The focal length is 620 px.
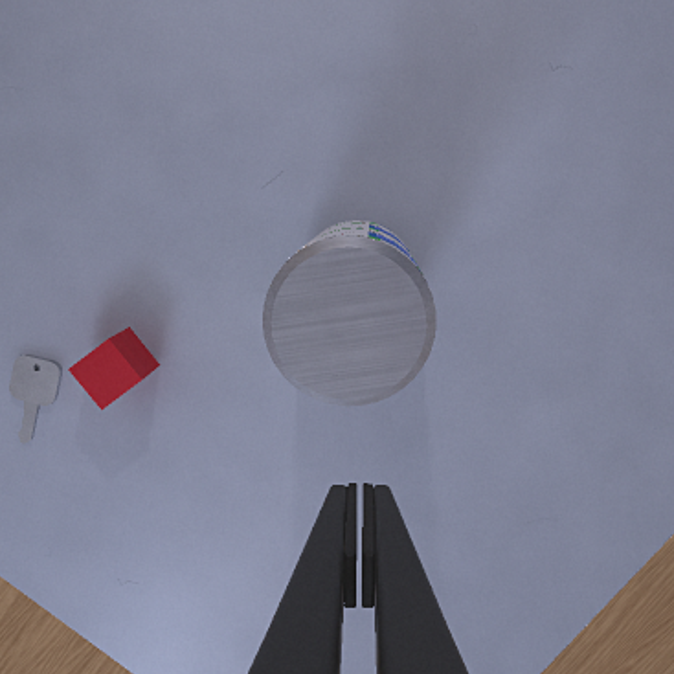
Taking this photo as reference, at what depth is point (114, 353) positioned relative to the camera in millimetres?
338

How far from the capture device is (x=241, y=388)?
0.369 m

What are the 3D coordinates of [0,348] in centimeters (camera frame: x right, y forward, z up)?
(-19.4, 37.1, -0.5)

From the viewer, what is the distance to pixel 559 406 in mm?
360

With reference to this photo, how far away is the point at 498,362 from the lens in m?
0.356

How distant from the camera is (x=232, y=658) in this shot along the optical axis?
0.410 m

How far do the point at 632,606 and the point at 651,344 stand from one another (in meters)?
0.995

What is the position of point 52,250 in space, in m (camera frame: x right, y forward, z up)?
(-0.161, 0.356, 0.050)

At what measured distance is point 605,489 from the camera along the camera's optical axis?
37.0 cm

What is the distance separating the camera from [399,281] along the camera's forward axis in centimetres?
22.6

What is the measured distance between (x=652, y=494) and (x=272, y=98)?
31.8 cm

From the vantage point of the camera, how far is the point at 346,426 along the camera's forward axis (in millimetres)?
371
